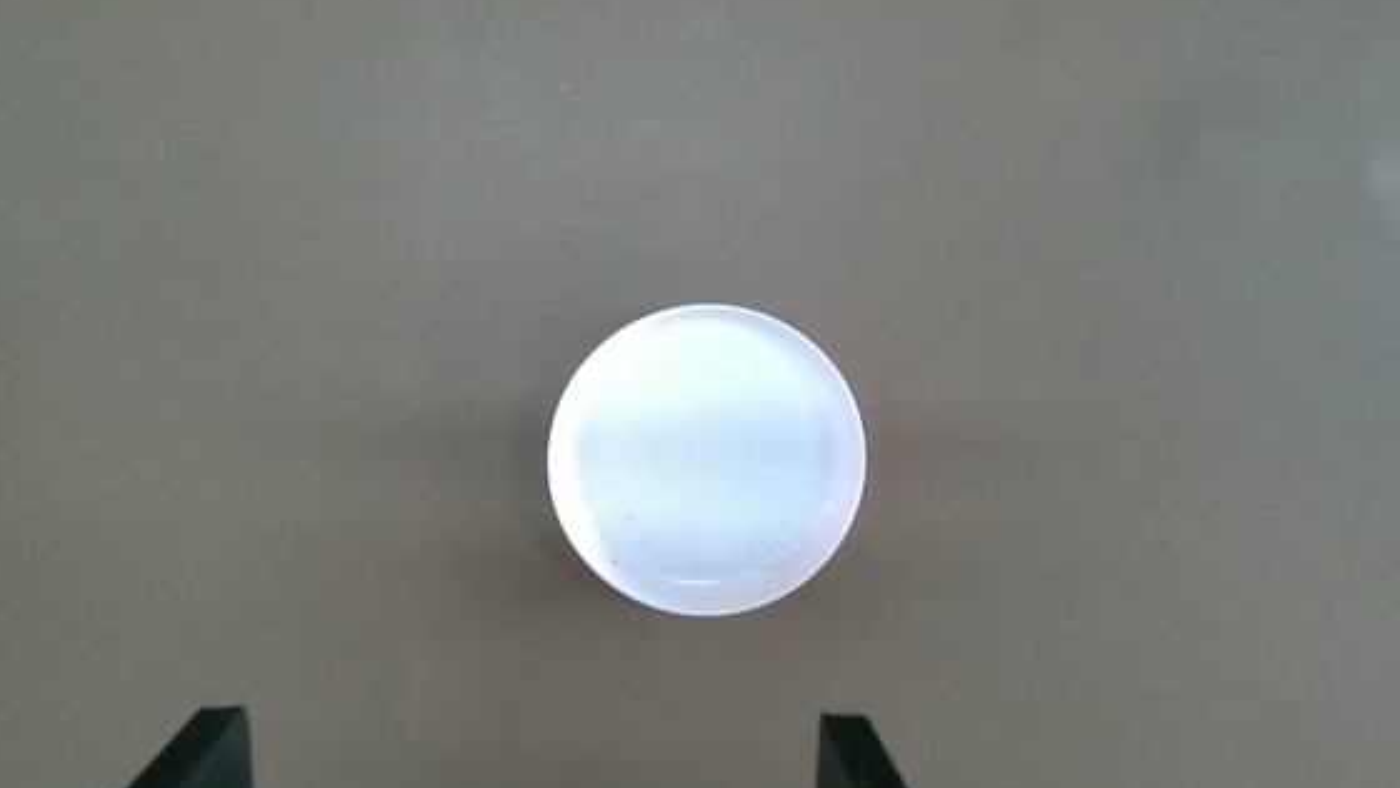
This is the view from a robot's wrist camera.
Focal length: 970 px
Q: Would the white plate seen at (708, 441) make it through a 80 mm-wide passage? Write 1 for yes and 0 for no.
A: 0
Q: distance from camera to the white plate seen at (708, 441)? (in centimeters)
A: 57.8 cm
